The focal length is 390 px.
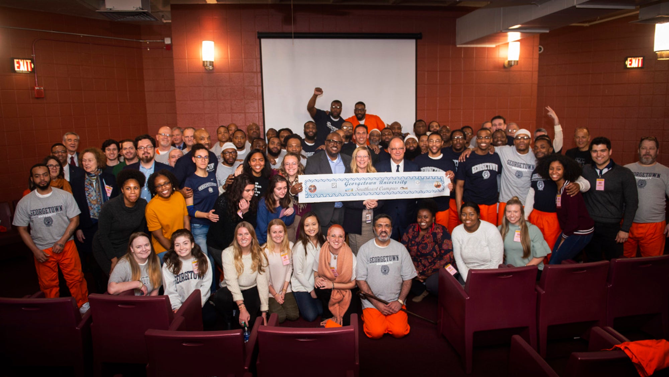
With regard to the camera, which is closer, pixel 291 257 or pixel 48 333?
pixel 48 333

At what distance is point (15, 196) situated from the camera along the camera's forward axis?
6883 millimetres

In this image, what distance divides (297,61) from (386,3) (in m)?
2.04

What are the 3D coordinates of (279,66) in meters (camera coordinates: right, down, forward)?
(-1.09, -2.39, 7.71)

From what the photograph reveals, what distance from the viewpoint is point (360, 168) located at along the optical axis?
4449mm

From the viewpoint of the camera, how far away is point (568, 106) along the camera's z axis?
8953 mm

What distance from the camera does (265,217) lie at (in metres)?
4.06

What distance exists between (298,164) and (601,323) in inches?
125

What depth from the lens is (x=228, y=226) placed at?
13.1 feet

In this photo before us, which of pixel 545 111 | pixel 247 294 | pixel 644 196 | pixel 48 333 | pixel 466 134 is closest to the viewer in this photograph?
pixel 48 333

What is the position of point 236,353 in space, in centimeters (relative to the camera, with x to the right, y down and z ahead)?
(-57, 96, 229)

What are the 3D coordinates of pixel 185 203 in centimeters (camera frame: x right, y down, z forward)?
(-156, 16, 412)

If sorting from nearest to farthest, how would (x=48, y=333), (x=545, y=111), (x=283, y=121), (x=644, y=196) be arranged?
(x=48, y=333)
(x=644, y=196)
(x=283, y=121)
(x=545, y=111)

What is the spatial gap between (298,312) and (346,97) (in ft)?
16.6

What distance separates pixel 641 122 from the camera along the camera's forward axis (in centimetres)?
827

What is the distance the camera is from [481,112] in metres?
8.38

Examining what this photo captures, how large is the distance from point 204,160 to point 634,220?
16.1 feet

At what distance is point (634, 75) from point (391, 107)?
17.0 feet

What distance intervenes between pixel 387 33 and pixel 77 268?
21.7ft

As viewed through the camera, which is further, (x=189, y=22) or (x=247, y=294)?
(x=189, y=22)

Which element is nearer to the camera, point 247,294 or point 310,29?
point 247,294

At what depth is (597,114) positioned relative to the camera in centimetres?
868

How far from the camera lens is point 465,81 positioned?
825 cm
